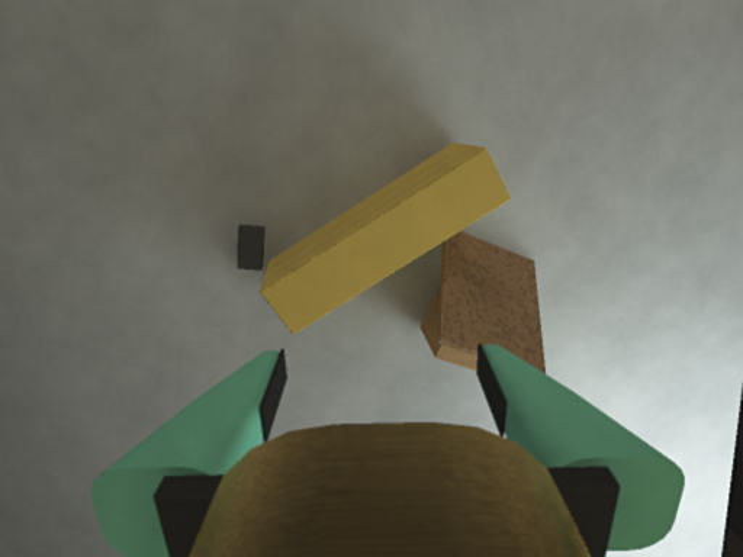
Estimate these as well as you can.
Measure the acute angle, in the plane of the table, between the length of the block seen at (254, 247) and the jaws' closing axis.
82 degrees
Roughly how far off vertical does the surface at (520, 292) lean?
37 degrees
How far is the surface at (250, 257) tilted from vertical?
90 degrees
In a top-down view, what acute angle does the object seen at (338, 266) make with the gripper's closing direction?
30 degrees
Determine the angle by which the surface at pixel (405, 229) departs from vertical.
90 degrees
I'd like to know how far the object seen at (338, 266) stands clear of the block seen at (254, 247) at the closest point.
0.5 cm
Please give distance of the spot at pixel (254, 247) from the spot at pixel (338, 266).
9.6 cm
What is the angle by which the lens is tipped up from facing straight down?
20 degrees
